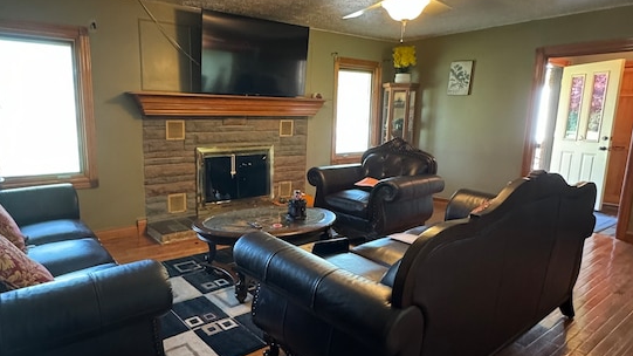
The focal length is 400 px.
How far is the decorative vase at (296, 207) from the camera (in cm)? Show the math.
Endpoints: (296, 190), (296, 221)
Physical span ≈ 26.1 cm
Span in pixels = 221 - 190 = 31 px
Depth = focal length · physical span / span in pixels = 400 · 26.1 / 31 = 336.8 cm
